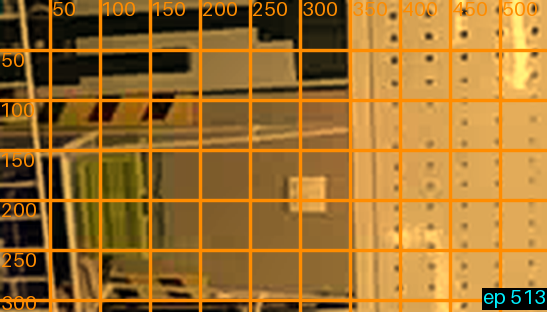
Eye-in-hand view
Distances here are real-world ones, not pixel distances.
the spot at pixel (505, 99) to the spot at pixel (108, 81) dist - 1.91 meters
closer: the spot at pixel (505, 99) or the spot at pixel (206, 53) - the spot at pixel (505, 99)
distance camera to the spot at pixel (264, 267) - 2.28 meters
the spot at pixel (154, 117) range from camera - 2.14 meters
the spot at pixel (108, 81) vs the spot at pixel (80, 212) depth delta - 0.31 meters
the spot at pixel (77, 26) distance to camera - 1.40 meters
